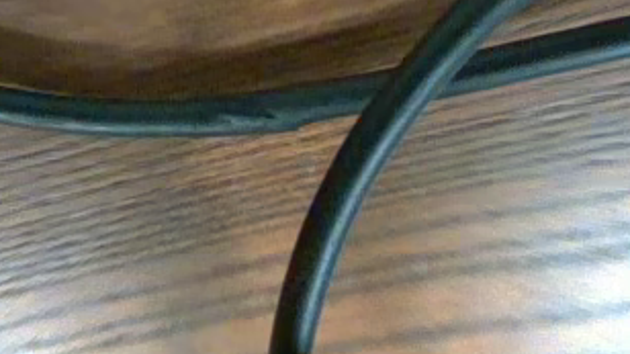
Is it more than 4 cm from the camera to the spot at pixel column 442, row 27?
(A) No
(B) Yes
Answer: B
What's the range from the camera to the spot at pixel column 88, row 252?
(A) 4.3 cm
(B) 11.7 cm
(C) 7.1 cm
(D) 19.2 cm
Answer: B
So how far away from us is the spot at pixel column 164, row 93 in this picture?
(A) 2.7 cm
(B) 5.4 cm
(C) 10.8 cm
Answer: C
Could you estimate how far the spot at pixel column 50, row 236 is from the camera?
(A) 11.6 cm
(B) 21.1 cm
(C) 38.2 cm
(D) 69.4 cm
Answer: A
